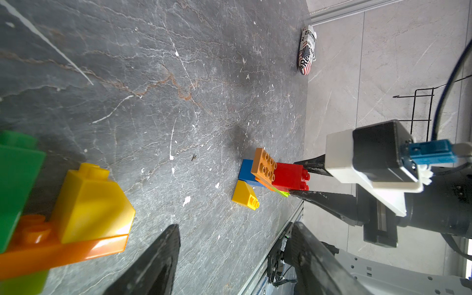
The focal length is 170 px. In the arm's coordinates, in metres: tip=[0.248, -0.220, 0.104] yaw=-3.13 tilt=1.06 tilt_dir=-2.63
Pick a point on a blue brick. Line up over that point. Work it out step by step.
Blue brick: at (246, 171)
Where the gripper would land: (149, 201)
Offset right in the image ≈ 0.150 m
Offset up in the image ≈ -0.001 m
Image right, in the arm's axes = (cos(yaw), sin(yaw)) = (cos(-3.13), sin(-3.13)) = (-1.000, -0.012)
Image up, in the arm's axes = (-sin(yaw), cos(yaw)) = (0.012, -1.000)
Move = offset right × image right + offset up × image up = 0.150 × (-1.000, -0.012) + (-0.001) × (0.012, -1.000) = (-0.150, -0.001) m
New position = tip + move = (0.248, -0.220) + (-0.150, -0.001) = (0.098, -0.221) m
Distance to move = √((-0.150)² + (-0.001)²) = 0.150 m
Lined up already (within 0.02 m)? 0.150 ≥ 0.02, so no
